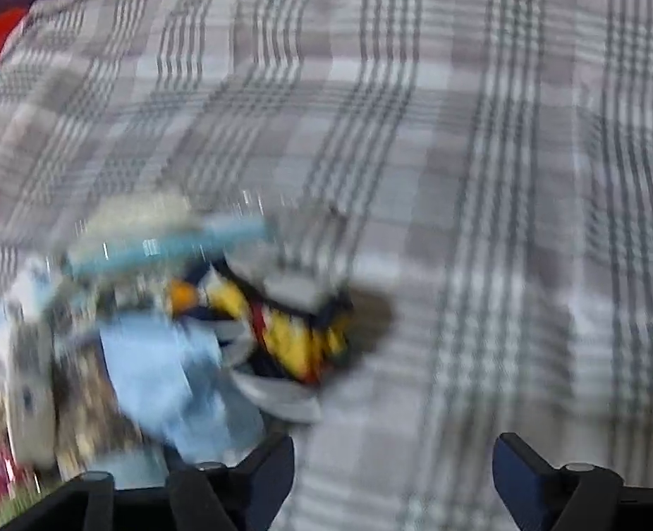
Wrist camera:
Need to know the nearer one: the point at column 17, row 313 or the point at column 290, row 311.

the point at column 290, row 311

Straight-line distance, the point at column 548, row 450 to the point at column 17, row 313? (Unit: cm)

~32.4 centimetres

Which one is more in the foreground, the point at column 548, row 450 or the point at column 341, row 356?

the point at column 548, row 450

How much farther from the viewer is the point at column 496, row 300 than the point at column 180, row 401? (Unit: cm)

~5.4 centimetres

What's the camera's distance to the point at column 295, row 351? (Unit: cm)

~22.2 centimetres

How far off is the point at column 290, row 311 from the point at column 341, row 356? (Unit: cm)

~4.5 centimetres

